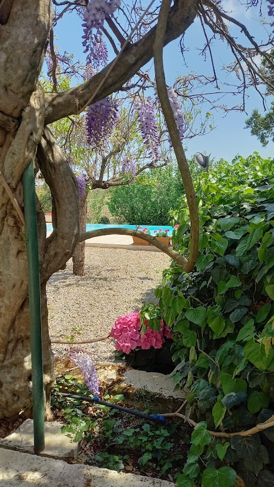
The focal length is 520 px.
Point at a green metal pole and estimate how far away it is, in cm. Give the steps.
Position in the image: (34, 308)
Edges: (29, 164), (41, 450)
Size in pixels = √((41 - 29)² + (450 - 164)²) = 286 px
True size ≈ 132.9 cm
Depth = focal length · true size / size in pixels = 520 · 132.9 / 286 = 241.6 cm
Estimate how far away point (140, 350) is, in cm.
378.7
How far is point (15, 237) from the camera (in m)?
2.554
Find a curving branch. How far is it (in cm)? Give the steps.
Position in the image: (61, 205)
Edges: (48, 128), (61, 266)
Size in pixels = √((61 - 48)² + (266 - 128)²) = 139 px
True size ≈ 72.1 cm
Depth = focal length · true size / size in pixels = 520 · 72.1 / 139 = 269.7 cm
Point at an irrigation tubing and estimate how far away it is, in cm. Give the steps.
Position in the image: (114, 407)
Edges: (58, 392), (164, 419)
Size in pixels = √((164 - 58)² + (419 - 392)²) = 109 px
True size ≈ 62.3 cm
Depth = focal length · true size / size in pixels = 520 · 62.3 / 109 = 297.2 cm
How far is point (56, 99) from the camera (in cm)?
257.7
